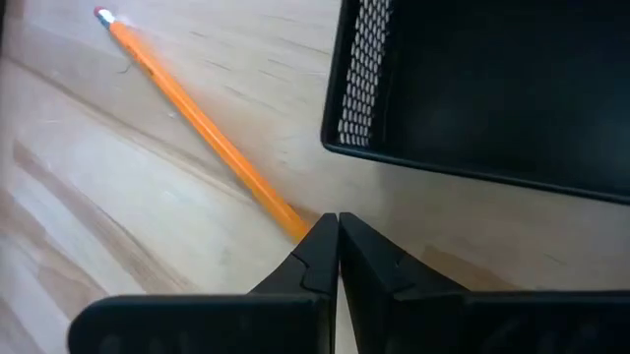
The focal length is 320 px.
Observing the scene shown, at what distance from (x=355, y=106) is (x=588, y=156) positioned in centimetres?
5.9

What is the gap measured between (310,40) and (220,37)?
4.5 centimetres

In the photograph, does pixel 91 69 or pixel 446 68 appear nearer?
pixel 446 68

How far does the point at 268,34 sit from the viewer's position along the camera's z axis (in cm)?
12.6

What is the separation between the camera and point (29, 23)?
0.747ft

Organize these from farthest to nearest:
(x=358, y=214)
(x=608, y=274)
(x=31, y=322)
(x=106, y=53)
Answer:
(x=31, y=322), (x=106, y=53), (x=358, y=214), (x=608, y=274)

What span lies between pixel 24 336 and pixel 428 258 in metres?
0.312

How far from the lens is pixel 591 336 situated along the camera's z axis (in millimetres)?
35

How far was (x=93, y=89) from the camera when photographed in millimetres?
189

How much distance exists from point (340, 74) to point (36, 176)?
259 mm

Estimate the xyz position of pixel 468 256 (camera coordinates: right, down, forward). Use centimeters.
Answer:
(4.5, 2.3, 9.3)

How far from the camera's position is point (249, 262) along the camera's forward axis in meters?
0.133

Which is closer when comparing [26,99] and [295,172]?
[295,172]

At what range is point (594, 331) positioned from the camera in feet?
0.115

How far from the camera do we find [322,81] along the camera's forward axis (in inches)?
4.53

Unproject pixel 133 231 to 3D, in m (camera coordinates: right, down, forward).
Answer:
(-0.097, 0.030, 0.173)

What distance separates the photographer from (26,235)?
0.239 m

